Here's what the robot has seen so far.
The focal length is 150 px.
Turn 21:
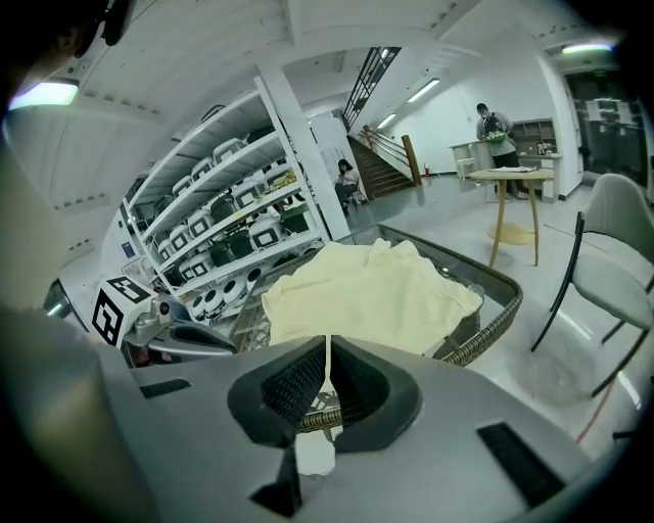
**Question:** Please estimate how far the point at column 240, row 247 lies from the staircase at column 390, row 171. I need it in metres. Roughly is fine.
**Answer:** The direct distance between the point at column 240, row 247 and the staircase at column 390, row 171 works out to 4.4 m.

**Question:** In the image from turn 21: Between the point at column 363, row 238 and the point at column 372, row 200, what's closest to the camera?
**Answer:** From the camera's viewpoint, the closer of the point at column 363, row 238 and the point at column 372, row 200 is the point at column 363, row 238.

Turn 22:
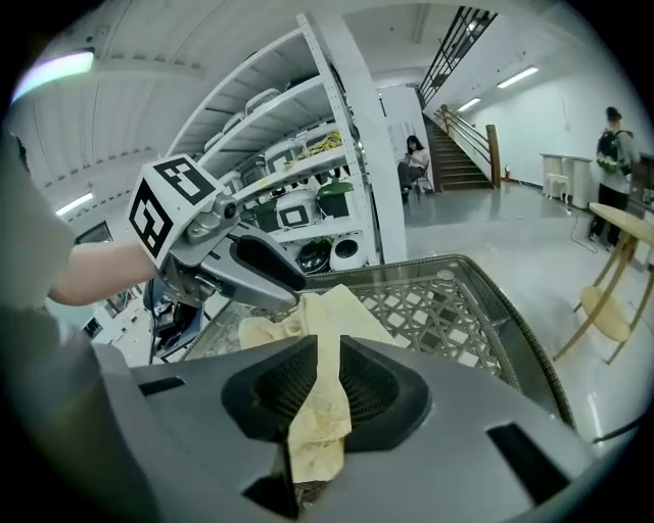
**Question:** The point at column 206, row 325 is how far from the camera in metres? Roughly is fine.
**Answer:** Looking through the camera, the point at column 206, row 325 is about 0.3 m away.

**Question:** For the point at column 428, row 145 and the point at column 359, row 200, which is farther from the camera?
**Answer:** For the point at column 428, row 145 versus the point at column 359, row 200, the deeper object is the point at column 428, row 145.

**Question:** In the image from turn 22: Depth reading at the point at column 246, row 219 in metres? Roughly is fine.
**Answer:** Seen from the camera, the point at column 246, row 219 lies at a depth of 1.3 m.

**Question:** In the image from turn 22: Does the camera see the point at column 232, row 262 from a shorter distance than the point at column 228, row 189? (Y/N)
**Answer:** Y.

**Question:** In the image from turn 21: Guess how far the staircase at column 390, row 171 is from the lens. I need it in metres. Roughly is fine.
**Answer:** Judging by eye, the staircase at column 390, row 171 is 3.9 m from the camera.

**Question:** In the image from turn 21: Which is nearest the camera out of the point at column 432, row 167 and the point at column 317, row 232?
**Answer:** Weighing the point at column 432, row 167 against the point at column 317, row 232 for camera distance, the nearer is the point at column 317, row 232.

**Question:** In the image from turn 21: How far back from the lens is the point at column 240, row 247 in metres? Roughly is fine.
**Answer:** From the lens, the point at column 240, row 247 is about 1.4 m away.

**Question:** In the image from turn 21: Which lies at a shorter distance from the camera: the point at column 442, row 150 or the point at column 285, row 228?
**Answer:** Checking the point at column 442, row 150 against the point at column 285, row 228, the one with less depth is the point at column 285, row 228.

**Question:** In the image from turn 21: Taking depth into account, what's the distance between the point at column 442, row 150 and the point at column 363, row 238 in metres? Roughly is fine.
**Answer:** The point at column 442, row 150 and the point at column 363, row 238 are 4.7 m apart.

